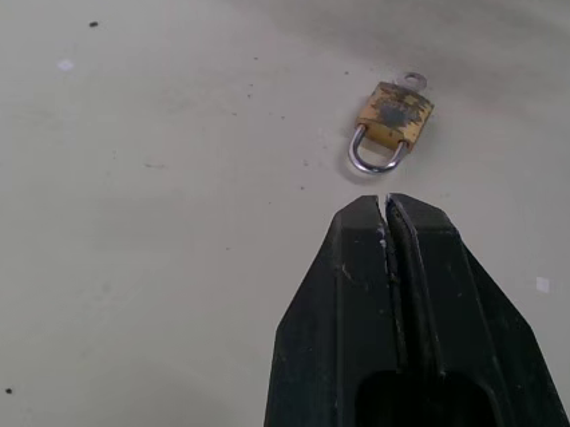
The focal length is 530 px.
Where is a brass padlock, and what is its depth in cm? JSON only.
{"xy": [394, 117], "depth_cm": 19.4}
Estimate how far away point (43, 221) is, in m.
0.156
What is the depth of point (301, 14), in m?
0.230
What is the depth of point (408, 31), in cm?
23.2
